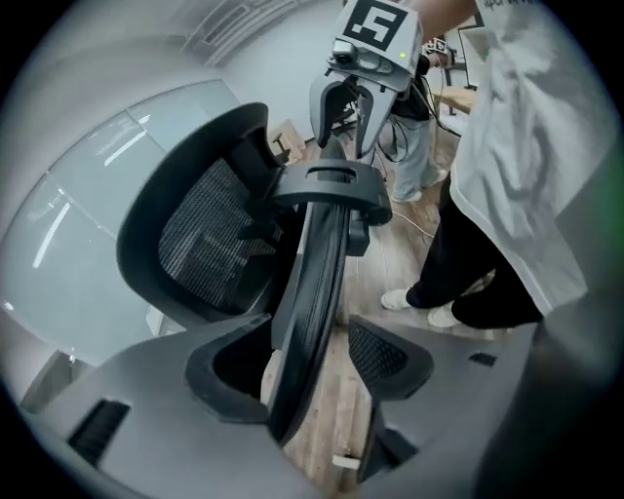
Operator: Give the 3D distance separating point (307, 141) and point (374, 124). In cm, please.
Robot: 392.5 cm
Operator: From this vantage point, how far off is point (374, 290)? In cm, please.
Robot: 88.6 cm
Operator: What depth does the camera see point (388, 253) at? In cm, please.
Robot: 96.9 cm
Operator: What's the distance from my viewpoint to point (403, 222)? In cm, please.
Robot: 103.3 cm
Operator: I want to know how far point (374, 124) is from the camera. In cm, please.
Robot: 14.3 cm
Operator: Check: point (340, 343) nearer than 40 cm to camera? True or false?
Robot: false
